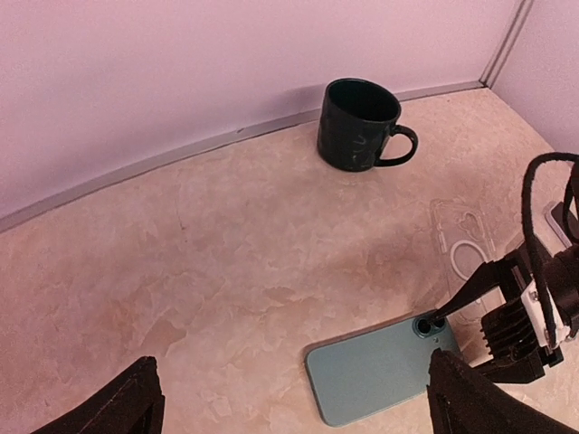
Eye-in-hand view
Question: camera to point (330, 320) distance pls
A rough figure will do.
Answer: The depth is 28 cm.

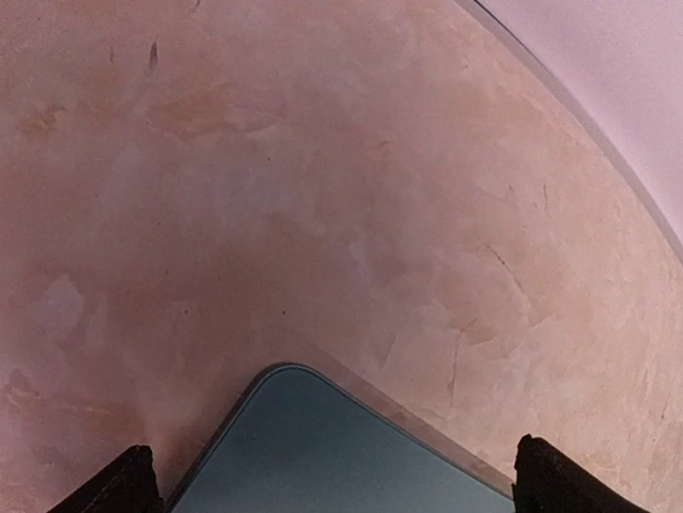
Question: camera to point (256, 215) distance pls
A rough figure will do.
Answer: The depth is 12 cm.

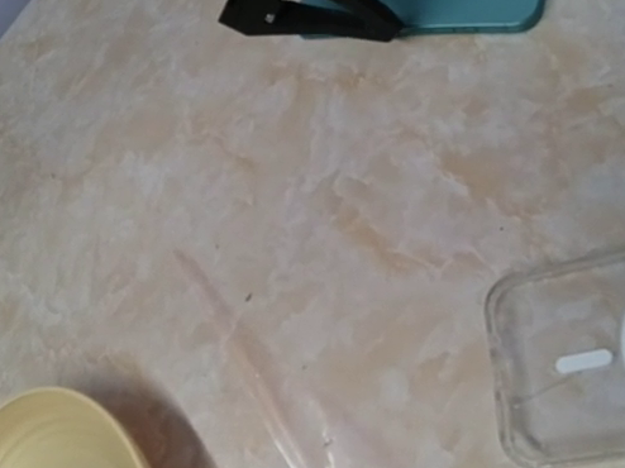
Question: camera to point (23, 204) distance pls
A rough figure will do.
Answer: The depth is 47 cm.

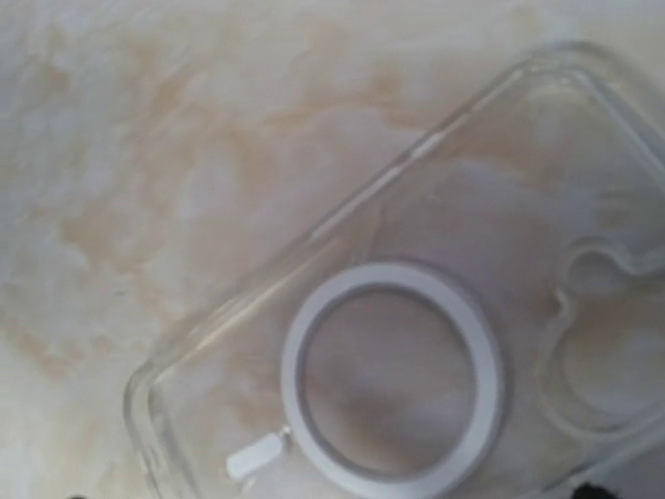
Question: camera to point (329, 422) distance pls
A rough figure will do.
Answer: The depth is 13 cm.

